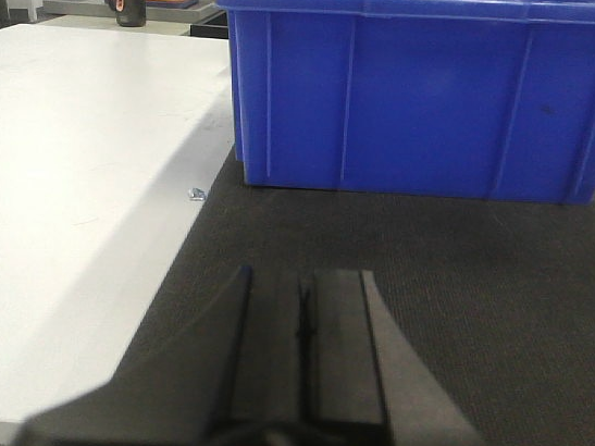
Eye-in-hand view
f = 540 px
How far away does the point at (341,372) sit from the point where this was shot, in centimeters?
approx. 8.5 cm
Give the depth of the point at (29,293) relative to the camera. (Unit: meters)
approx. 0.360 m
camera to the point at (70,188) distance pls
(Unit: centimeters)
approx. 50.1 cm
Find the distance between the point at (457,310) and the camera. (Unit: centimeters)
approx. 34.7 cm
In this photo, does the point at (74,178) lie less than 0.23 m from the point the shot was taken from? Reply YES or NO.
NO
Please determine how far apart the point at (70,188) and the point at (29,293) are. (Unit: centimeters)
approx. 16.5 cm
